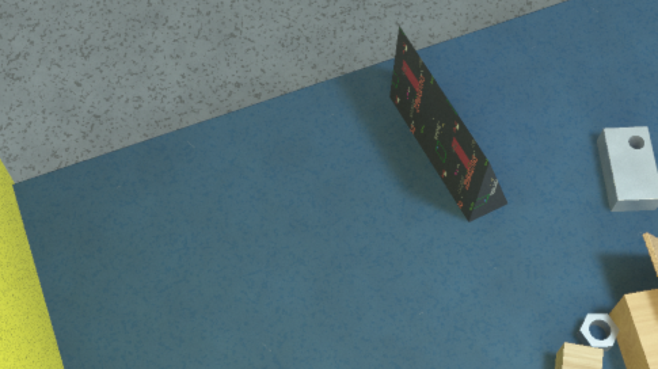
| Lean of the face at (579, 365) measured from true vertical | 90° |
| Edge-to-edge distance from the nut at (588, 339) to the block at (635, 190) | 9.3 cm |
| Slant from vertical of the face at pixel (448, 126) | 0° |
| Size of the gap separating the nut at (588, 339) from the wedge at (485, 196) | 11.1 cm |
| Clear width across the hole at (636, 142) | 1.3 cm |
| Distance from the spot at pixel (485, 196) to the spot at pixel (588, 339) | 13.2 cm |
